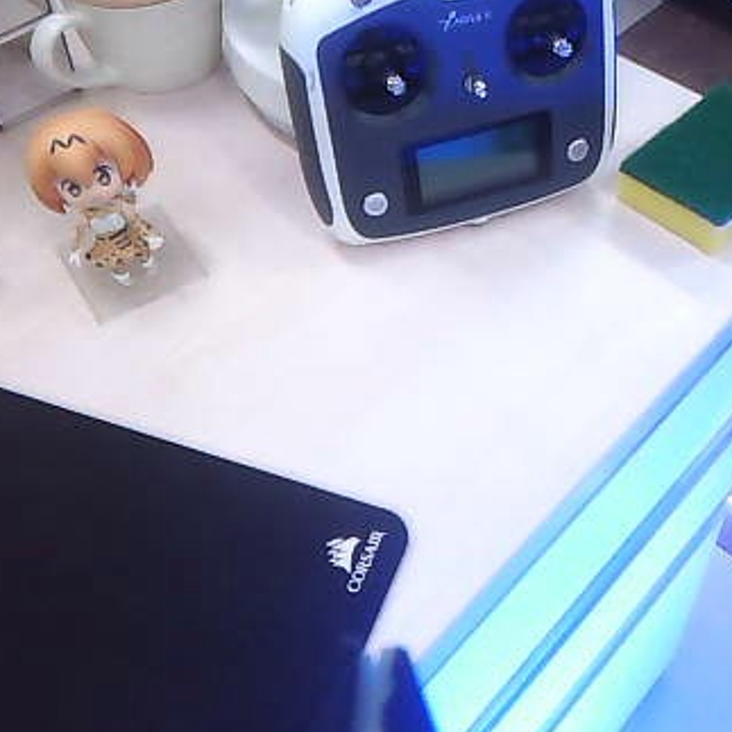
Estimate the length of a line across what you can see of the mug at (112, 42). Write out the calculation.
Actual size ≈ 11.2 cm
Endpoints: (33, 56), (221, 25)
Apparent size = √((221 - 33)² + (56 - 25)²) = 191 px
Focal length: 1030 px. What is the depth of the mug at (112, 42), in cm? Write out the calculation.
Depth = focal length × actual size / apparent size = 1030 × 11.2 / 191 = 60.4 cm
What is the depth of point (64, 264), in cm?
56.6
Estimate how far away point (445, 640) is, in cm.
43.0
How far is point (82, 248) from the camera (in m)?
0.524
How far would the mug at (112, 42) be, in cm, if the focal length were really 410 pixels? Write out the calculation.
Depth = focal length × actual size / apparent size = 410 × 11.2 / 191 = 24.0 cm
